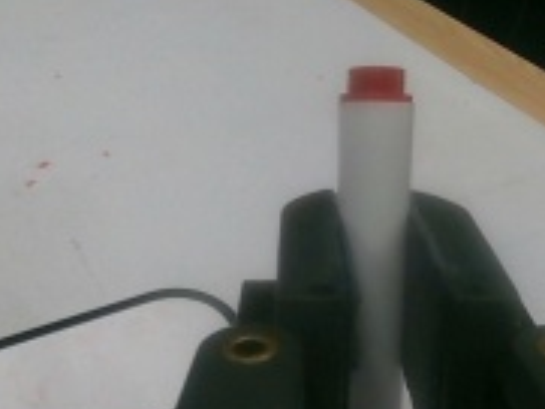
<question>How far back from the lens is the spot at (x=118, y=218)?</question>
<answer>23.3 centimetres</answer>
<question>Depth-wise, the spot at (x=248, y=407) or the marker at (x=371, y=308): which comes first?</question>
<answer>The spot at (x=248, y=407)</answer>
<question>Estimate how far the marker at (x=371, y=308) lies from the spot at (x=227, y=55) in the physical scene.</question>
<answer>27.1 centimetres</answer>
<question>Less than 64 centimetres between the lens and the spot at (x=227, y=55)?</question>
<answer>Yes</answer>
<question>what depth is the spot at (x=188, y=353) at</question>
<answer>18.5 centimetres</answer>
